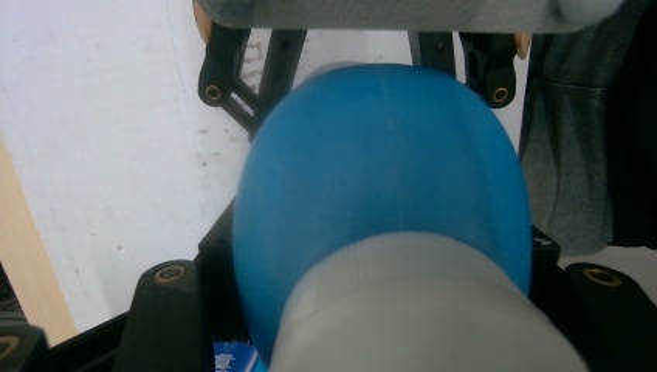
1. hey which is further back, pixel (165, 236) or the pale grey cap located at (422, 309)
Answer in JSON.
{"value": "pixel (165, 236)"}
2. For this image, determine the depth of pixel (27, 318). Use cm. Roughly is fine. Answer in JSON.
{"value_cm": 43}
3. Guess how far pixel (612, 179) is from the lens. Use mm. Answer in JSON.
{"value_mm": 376}
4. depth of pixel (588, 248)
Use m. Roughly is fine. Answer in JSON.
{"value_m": 0.43}
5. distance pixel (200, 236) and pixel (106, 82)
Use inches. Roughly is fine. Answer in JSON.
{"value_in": 7}
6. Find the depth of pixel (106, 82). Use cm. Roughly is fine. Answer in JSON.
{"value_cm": 31}
